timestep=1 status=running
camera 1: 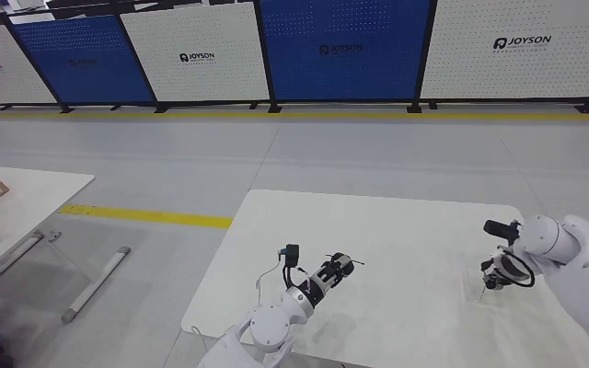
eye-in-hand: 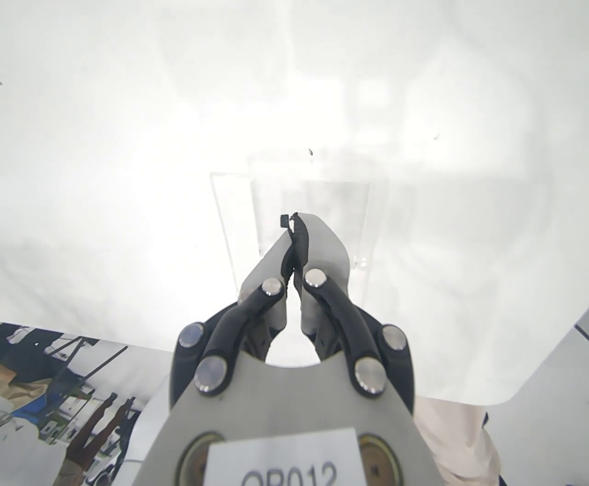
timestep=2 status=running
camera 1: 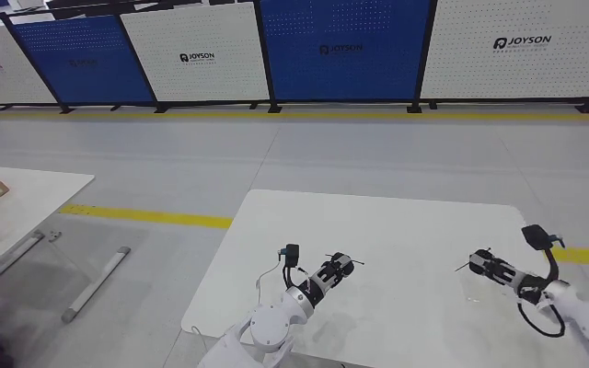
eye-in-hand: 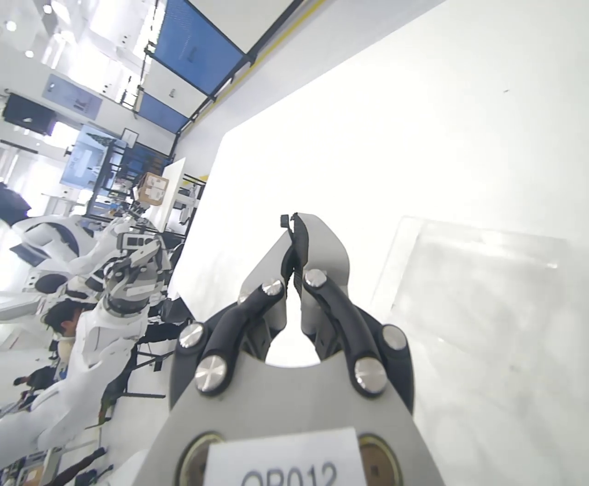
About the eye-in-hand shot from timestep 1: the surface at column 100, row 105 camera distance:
14.6 centimeters
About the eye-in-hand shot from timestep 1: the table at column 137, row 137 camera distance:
15.5 centimeters
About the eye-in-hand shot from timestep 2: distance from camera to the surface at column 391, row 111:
26.5 centimeters
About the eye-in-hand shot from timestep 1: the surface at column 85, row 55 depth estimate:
13.0 centimeters
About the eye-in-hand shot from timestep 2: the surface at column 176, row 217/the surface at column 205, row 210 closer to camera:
the surface at column 205, row 210
